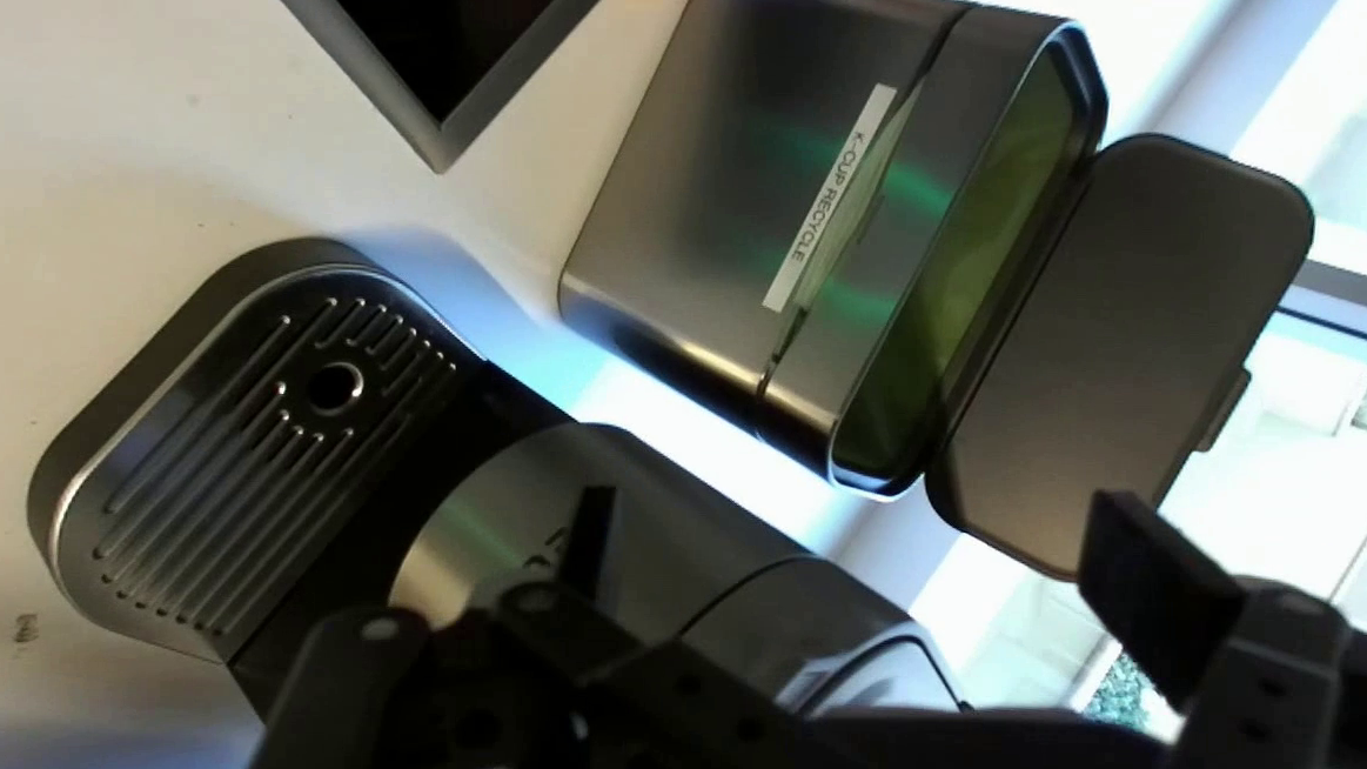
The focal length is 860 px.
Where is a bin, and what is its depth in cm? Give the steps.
Location: (1128, 329)
Edges: (642, 104), (1240, 388)
Apparent span = sqrt((1240 - 642)**2 + (388 - 104)**2) = 662 px
Physical span ~ 35.2 cm
Depth = focal length * physical span / apparent span = 860 * 35.2 / 662 = 45.7 cm
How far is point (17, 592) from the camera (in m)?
0.378
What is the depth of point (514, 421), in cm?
43.9
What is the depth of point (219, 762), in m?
0.495
